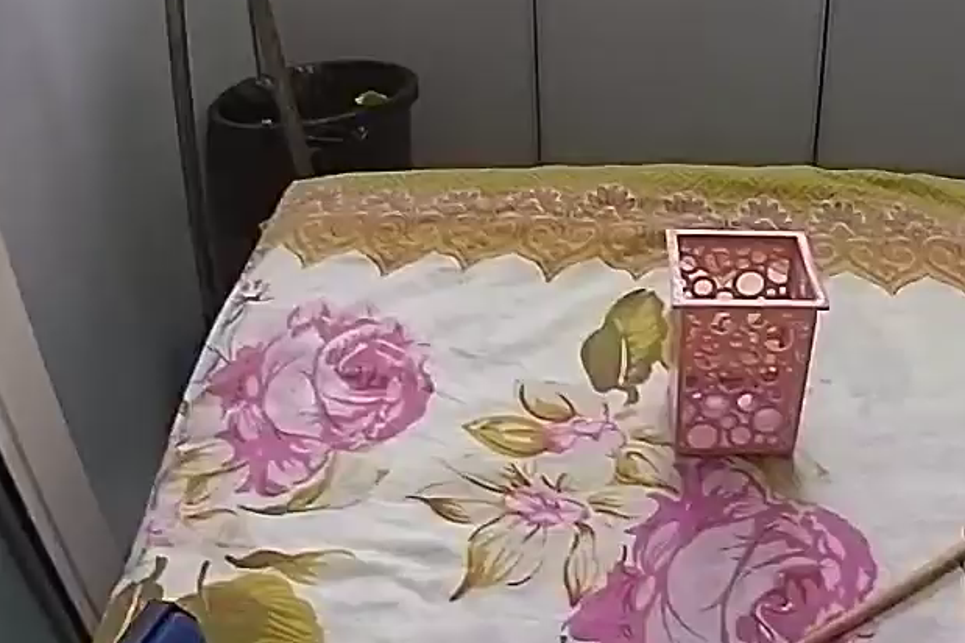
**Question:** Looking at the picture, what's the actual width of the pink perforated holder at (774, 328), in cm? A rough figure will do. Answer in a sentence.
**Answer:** To fit around the pink perforated holder at (774, 328), the fingers should spread 7 cm.

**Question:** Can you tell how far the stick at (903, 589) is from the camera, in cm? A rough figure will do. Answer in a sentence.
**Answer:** From the lens, the stick at (903, 589) is about 43 cm away.

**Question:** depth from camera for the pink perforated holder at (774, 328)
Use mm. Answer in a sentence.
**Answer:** The pink perforated holder at (774, 328) is at a depth of 474 mm.

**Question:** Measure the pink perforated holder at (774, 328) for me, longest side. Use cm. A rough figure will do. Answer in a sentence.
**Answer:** Along its longest axis, the pink perforated holder at (774, 328) measures 12 cm.

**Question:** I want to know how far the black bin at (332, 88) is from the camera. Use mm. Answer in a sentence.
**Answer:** Along the camera's viewing axis, the black bin at (332, 88) is 1206 mm out.

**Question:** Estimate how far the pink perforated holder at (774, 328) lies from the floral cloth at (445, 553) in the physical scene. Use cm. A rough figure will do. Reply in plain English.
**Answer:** Straight-line distance, the floral cloth at (445, 553) to the pink perforated holder at (774, 328): 20 cm.

